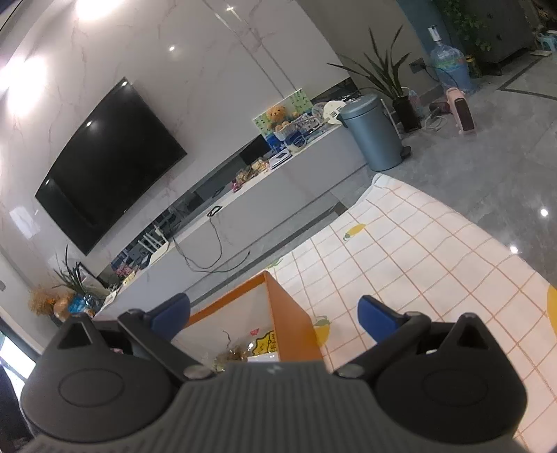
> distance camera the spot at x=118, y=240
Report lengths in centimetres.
186
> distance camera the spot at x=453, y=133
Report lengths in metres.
1.20
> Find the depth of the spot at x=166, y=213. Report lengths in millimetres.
1821
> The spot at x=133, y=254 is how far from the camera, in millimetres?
1931
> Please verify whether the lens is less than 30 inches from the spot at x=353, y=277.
Yep.
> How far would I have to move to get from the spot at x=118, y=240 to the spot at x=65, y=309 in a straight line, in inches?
39
